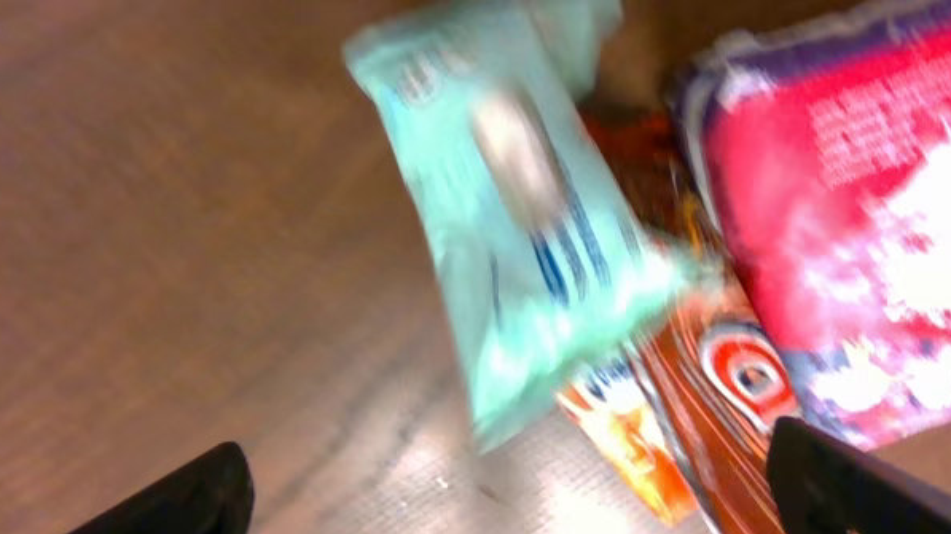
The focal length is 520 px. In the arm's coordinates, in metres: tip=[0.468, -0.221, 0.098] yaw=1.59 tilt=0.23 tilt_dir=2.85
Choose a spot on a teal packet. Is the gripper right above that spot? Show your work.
Teal packet: at (556, 278)
Where the gripper would land: (483, 386)
Gap right in the image ≈ 0.018 m
Gap up in the image ≈ 0.029 m
Image right, in the arm's axes = (cos(yaw), sin(yaw)) = (cos(1.59), sin(1.59)) = (-0.019, 1.000)
Image up, in the arm's axes = (-sin(yaw), cos(yaw)) = (-1.000, -0.019)
Move = gap right * image right + gap up * image up = 0.018 * (-0.019, 1.000) + 0.029 * (-1.000, -0.019) = (-0.029, 0.017) m
Goal = tip + move = (0.468, -0.221) + (-0.029, 0.017) = (0.439, -0.204) m
Length of the move = sqrt((-0.029)^2 + 0.017^2) = 0.034 m
Lined up (within 0.02 m)? 0.034 >= 0.02, so no
